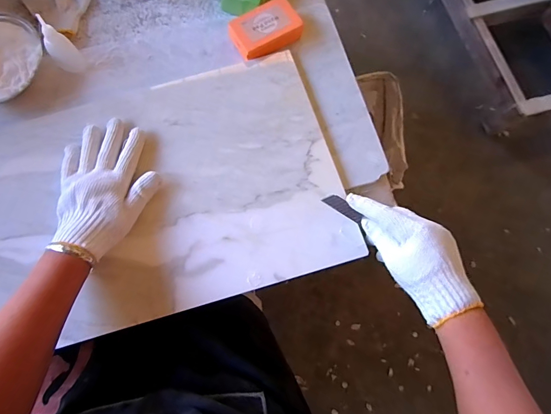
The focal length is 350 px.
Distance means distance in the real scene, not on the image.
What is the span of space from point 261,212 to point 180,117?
17.8cm

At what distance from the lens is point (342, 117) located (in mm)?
503

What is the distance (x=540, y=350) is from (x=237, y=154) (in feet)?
4.514

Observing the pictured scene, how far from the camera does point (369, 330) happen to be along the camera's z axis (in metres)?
1.274

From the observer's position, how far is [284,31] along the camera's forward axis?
49.3 centimetres

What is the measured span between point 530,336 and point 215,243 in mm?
1358

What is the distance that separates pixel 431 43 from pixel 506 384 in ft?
4.947

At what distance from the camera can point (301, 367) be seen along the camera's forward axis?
1.208m

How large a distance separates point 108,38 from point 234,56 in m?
0.203

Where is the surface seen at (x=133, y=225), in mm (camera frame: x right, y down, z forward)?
(-178, 23, 417)

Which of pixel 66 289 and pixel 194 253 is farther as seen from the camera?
pixel 194 253

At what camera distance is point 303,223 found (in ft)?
1.477

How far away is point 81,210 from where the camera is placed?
383mm

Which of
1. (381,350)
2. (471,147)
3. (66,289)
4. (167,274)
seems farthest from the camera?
(471,147)

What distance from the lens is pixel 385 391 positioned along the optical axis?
1243 millimetres

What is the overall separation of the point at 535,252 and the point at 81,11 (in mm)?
1562

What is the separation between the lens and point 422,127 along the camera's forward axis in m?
1.528

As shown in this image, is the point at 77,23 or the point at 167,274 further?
the point at 77,23

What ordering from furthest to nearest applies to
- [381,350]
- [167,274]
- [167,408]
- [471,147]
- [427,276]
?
[471,147] → [381,350] → [167,408] → [167,274] → [427,276]

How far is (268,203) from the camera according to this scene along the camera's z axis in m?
0.450

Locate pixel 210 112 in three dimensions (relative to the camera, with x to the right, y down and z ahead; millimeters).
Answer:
(-94, -134, 480)

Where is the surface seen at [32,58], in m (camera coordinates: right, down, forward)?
(-0.338, -0.207, 0.436)

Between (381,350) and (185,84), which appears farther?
(381,350)
